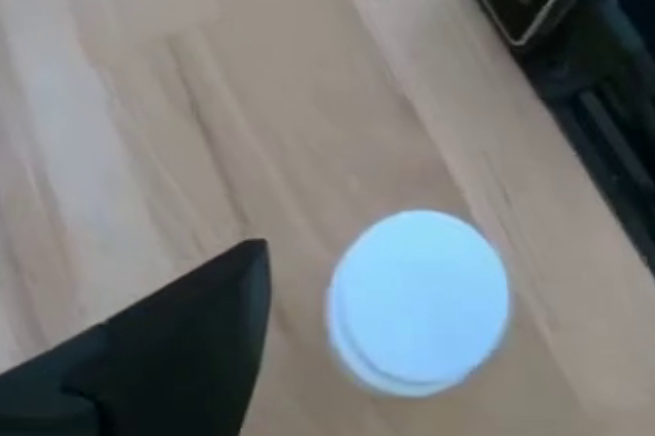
(1) Please estimate how far the round white cap lies ahead of the gripper tips along its pointing axis.
Solution: 0.4 inches
(2) Before grasping the round white cap, what lateral and vertical alignment move is needed?
Solution: left 0.3 inches and down 0.5 inches
